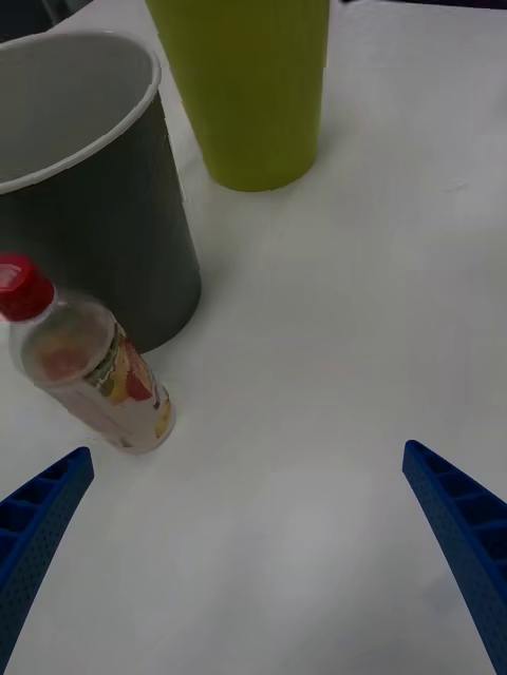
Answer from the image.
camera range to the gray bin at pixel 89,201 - 26 centimeters
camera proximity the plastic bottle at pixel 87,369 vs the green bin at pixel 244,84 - the plastic bottle
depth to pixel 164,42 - 42 centimeters
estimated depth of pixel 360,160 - 54 centimeters
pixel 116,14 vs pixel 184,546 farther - pixel 116,14
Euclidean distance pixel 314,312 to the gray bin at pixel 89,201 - 24 centimeters
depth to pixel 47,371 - 25 centimeters
